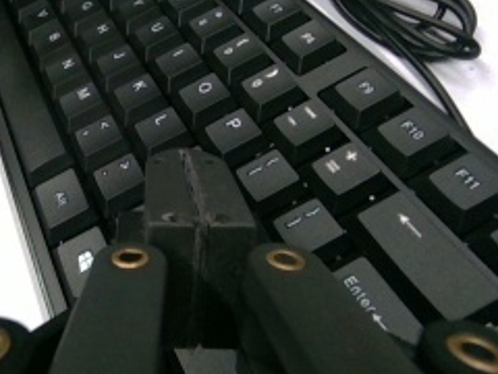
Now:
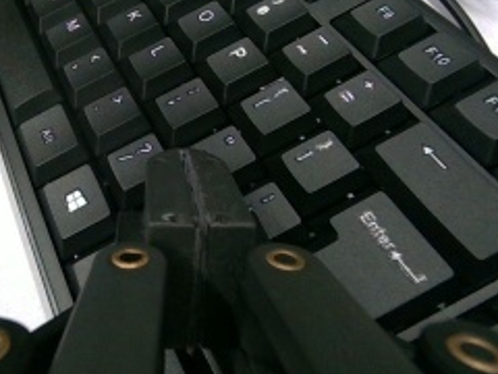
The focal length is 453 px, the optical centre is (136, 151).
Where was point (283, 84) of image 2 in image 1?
[274, 153]
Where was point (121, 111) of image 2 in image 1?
[127, 176]
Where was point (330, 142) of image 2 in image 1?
[317, 209]
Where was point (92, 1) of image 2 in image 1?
[101, 70]
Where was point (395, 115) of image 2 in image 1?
[375, 184]
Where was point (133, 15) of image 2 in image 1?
[139, 85]
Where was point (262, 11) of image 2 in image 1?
[256, 84]
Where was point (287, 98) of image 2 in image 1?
[278, 167]
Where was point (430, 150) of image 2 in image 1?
[407, 219]
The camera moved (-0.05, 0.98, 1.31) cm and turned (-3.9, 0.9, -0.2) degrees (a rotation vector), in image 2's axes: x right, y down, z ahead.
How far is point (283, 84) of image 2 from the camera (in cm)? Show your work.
In image 1: (274, 153)
Lens distortion: small
Corrected for the turn = (274, 153) rotated by (3.9, -0.9, 0.2) degrees = (267, 123)
Disparity in y = 123 − 84 = 39 px
Pixels from centre = 123 − 151 = -28 px
Depth = (focal length × move down − pixels from centre × move ahead) / disparity = (453 × 0.98 − (-28) × 1.31) / 39 = (443.94 − (-36.68)) / 39 = 480.62 / 39 = 12.3 cm
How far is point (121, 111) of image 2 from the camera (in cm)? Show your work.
In image 1: (127, 176)
Lens distortion: small
Corrected for the turn = (127, 176) rotated by (3.9, -0.9, 0.2) degrees = (120, 145)
Disparity in y = 145 − 111 = 34 px
Pixels from centre = 145 − 151 = -6 px
Depth = (focal length × move down − pixels from centre × move ahead) / disparity = (453 × 0.98 − (-6) × 1.31) / 34 = (443.94 − (-7.86)) / 34 = 451.8 / 34 = 13.3 cm
